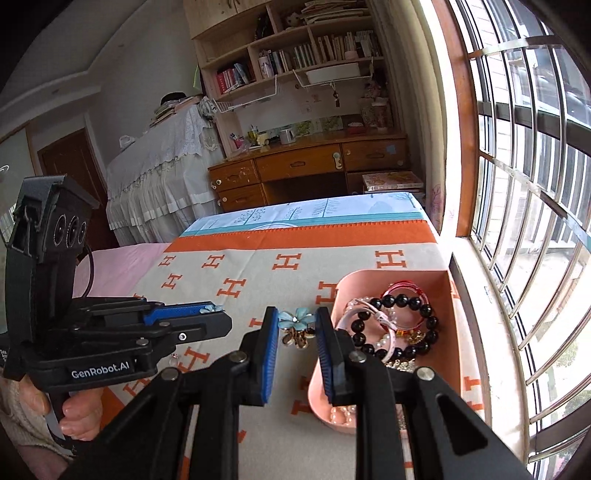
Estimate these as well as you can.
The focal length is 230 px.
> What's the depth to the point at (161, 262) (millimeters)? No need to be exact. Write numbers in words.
Five hundred twenty-four millimetres.
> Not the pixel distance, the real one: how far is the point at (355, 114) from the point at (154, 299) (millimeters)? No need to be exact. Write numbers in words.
One thousand five hundred eighty-three millimetres.
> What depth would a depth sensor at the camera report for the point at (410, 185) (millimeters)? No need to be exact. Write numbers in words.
Seven hundred ninety-three millimetres.
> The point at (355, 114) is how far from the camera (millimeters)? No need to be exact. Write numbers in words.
One thousand three hundred nineteen millimetres.
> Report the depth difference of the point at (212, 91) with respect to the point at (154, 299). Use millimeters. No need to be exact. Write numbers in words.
Eight hundred fifteen millimetres.
